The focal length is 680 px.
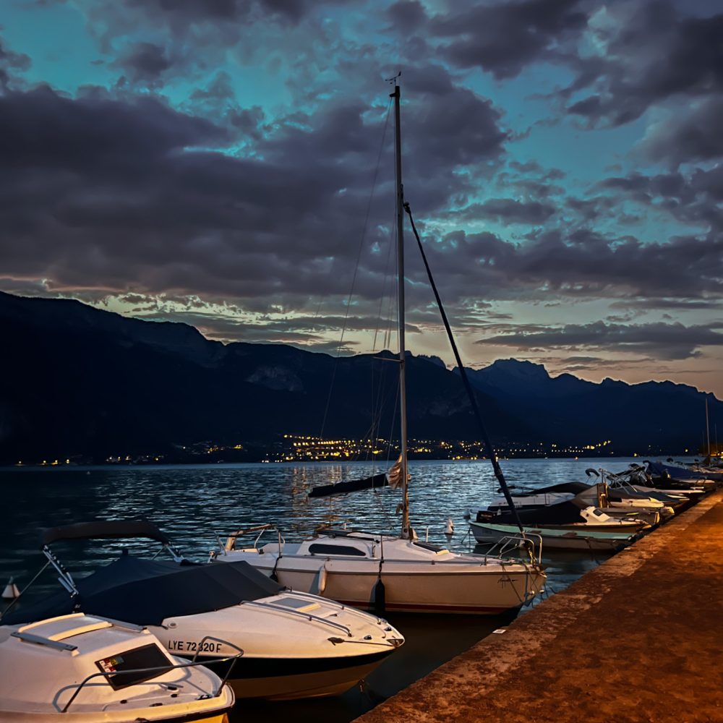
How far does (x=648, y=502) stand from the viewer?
37.9m

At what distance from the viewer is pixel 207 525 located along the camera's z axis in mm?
48312

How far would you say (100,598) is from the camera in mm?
12125

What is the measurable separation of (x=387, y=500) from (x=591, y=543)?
1908 inches

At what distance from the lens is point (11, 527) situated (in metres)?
52.2

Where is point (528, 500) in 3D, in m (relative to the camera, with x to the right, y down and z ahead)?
(9.61, 7.99, 39.28)

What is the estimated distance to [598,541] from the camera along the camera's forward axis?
30672 mm

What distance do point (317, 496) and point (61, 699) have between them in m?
17.6

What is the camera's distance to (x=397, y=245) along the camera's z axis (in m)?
22.7

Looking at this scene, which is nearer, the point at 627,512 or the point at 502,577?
the point at 502,577

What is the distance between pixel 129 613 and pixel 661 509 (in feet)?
103

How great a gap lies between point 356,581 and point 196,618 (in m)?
6.71

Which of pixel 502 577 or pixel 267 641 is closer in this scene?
pixel 267 641

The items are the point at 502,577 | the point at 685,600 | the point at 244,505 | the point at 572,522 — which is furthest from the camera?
the point at 244,505

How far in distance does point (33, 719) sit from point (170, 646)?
3.86 m

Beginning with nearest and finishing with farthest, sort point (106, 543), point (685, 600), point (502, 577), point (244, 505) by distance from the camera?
point (685, 600) < point (502, 577) < point (106, 543) < point (244, 505)

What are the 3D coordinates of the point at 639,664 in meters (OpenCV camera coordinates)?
(3.23, 3.53, 7.95)

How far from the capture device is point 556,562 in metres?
29.0

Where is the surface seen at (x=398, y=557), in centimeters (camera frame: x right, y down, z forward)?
(100, 526, 1833)

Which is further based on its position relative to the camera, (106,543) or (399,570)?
(106,543)

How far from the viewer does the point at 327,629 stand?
12.0 m

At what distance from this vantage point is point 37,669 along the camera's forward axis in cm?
830

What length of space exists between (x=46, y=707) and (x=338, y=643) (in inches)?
203
